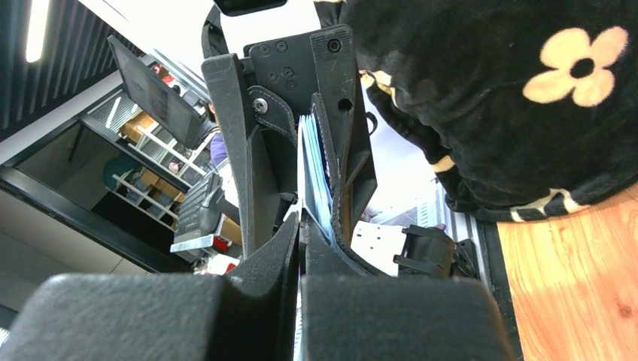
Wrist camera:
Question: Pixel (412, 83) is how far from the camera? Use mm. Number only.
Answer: 423

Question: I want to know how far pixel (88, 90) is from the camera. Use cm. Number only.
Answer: 416.3

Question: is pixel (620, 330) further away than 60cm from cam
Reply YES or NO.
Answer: NO

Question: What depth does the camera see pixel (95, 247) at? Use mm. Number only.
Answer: 3780

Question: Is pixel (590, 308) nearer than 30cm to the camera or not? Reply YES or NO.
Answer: NO

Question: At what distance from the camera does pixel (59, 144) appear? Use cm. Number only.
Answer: 408.6

